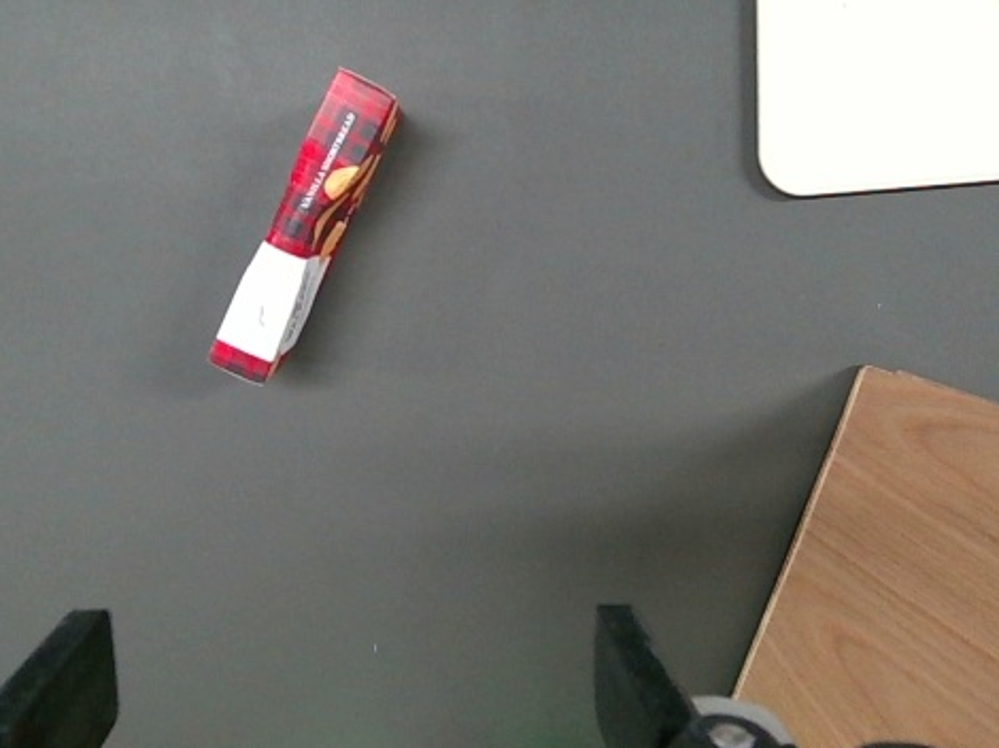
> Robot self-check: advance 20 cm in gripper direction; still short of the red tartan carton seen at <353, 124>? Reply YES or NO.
YES
